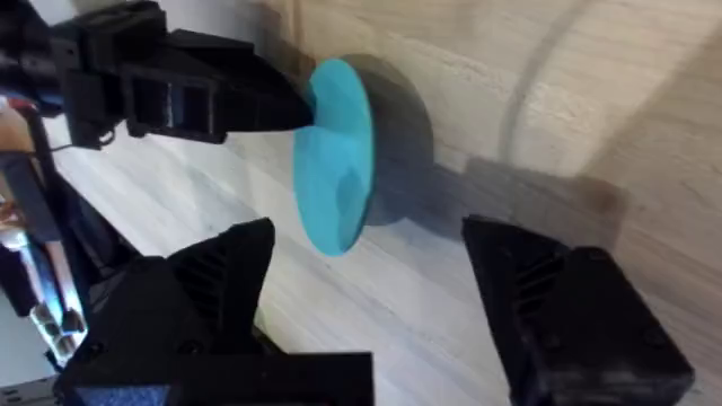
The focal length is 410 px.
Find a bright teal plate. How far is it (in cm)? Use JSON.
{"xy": [334, 142], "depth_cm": 24.5}
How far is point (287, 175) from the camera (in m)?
0.322
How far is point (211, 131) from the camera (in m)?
0.228
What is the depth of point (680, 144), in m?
0.159
